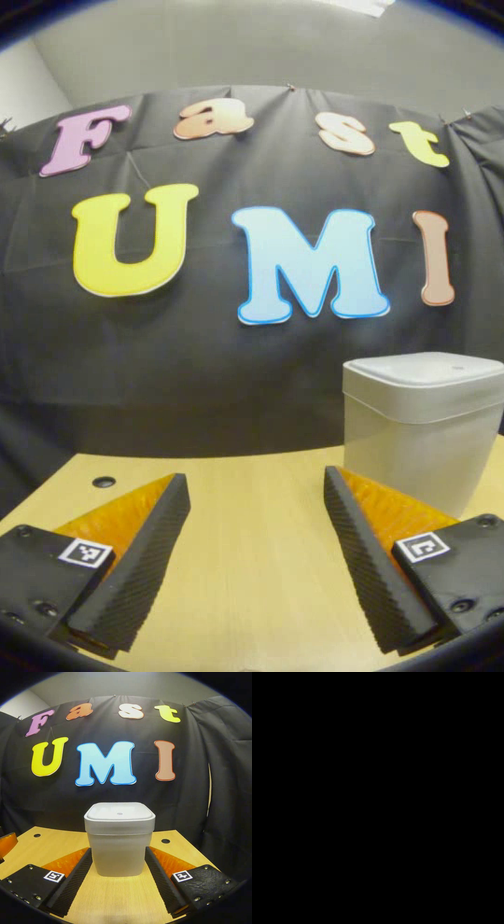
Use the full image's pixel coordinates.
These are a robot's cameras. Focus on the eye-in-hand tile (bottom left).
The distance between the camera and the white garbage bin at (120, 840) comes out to two hundred sixty-five millimetres.
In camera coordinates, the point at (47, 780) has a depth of five hundred eighty-five millimetres.
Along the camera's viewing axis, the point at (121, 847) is two hundred seventy-three millimetres out.
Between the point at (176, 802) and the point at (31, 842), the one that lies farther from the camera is the point at (176, 802).
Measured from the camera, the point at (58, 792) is six hundred six millimetres away.
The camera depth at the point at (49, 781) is five hundred eighty-eight millimetres.
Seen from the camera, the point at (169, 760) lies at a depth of six hundred thirty-six millimetres.
